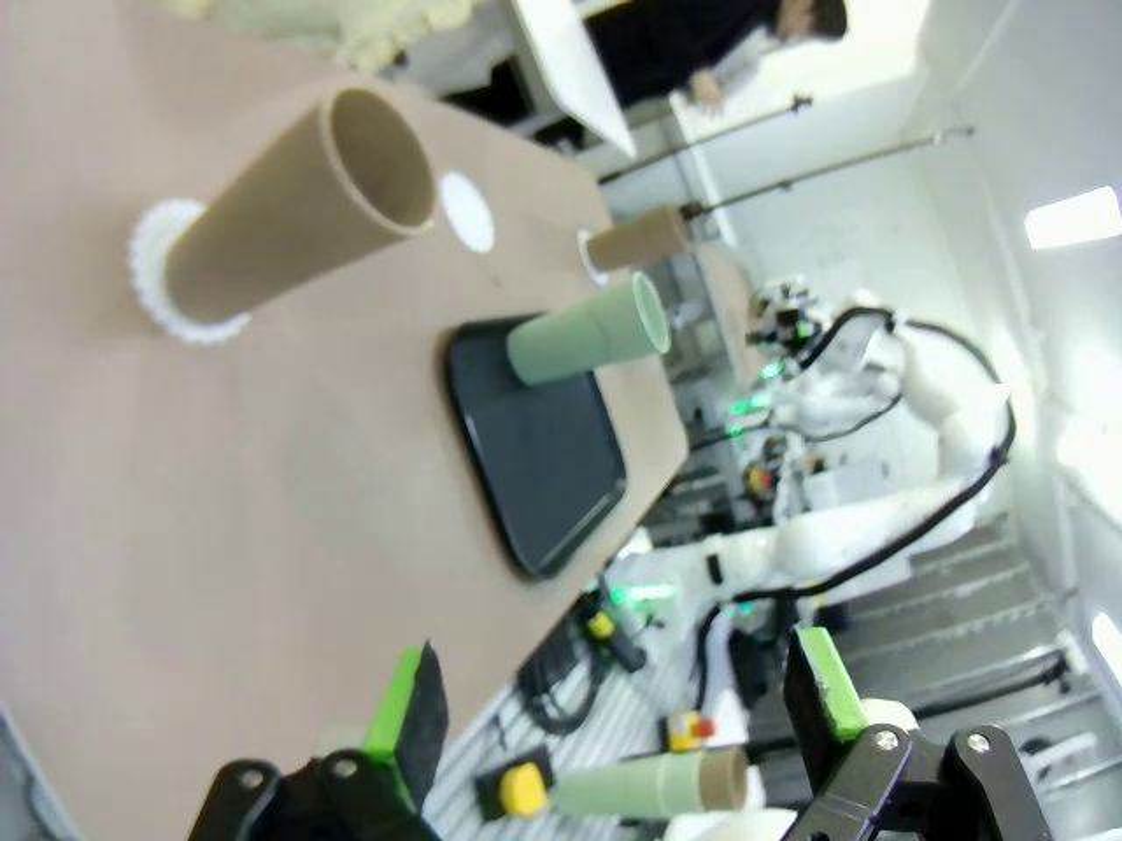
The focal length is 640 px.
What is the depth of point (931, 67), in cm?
339.0
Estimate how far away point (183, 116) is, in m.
0.350
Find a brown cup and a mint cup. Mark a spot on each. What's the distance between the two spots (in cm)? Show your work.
Brown cup: at (344, 184), depth ≈ 25.7 cm
Mint cup: at (617, 325), depth ≈ 62.7 cm
Difference in the image plane ≈ 15.1 cm
Depth difference = 62.7 - 25.7 = 37.0 cm
Total distance = √(difference in the image plane² + depth difference²) = √(15.1² + 37.0²) = 40.0 cm
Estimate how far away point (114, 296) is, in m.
0.291
